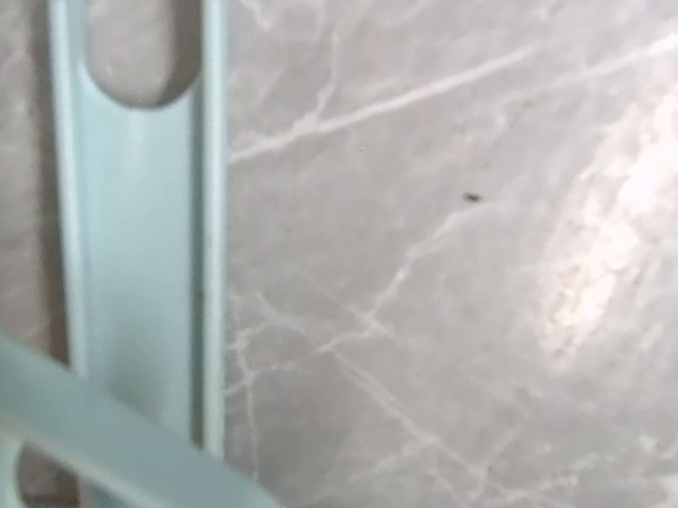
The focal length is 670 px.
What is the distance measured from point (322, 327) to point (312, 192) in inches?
0.65

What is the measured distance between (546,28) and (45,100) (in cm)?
5.7

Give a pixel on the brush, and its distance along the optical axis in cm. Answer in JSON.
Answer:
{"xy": [140, 207], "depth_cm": 7.9}

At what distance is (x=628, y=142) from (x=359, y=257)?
0.106ft

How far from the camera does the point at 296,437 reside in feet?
0.30

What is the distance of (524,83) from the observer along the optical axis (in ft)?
0.26

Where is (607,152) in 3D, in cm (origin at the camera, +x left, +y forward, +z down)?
(-3.0, 8.3, -1.1)

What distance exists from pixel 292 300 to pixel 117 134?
29 millimetres

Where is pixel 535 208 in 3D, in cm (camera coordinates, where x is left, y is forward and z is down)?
(-2.2, 8.4, -0.5)

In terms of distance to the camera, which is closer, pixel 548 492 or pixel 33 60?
pixel 33 60

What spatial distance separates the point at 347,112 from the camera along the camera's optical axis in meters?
0.08

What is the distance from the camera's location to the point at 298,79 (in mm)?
78

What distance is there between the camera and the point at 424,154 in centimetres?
8.1

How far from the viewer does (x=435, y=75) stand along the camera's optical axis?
7.9cm

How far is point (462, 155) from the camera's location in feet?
0.27

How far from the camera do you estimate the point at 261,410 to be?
0.09 m
